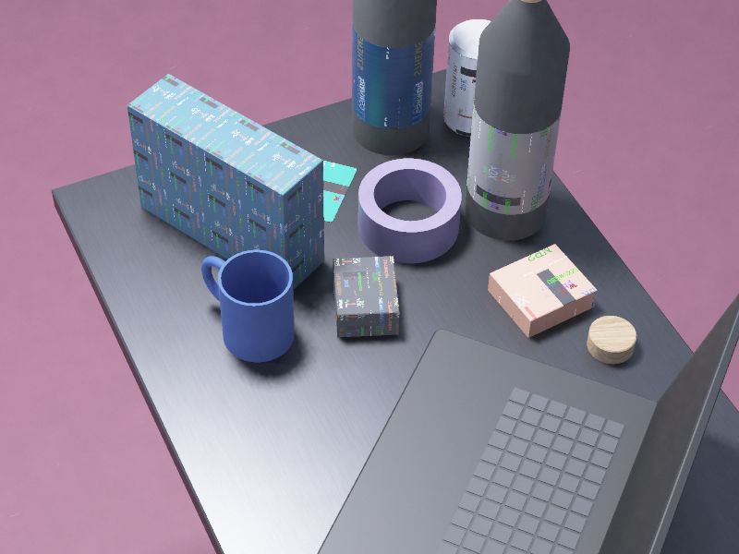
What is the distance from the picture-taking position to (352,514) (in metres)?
1.420

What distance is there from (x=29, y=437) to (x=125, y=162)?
61.1cm

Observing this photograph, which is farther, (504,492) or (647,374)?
(647,374)

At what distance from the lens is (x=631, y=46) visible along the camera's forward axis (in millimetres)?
3050

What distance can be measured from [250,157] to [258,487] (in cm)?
32.1

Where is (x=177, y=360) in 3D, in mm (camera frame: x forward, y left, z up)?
(1550, 189, -83)

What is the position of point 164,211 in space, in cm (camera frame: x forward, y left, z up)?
(166.1, 21.6, 6.9)

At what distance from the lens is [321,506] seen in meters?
1.440

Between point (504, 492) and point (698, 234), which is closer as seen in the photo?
point (504, 492)

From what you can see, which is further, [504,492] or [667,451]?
[504,492]

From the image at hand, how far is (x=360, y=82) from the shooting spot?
1.686 m

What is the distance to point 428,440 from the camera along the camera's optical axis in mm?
1475

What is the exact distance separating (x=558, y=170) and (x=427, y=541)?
1510 mm

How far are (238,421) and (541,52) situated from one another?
0.454m

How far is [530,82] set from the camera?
1495mm

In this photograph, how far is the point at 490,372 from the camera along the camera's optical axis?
1.530 metres

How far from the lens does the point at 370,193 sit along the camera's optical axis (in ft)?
5.375

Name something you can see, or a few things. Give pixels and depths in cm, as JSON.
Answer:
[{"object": "mug", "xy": [258, 321], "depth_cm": 150.3}]
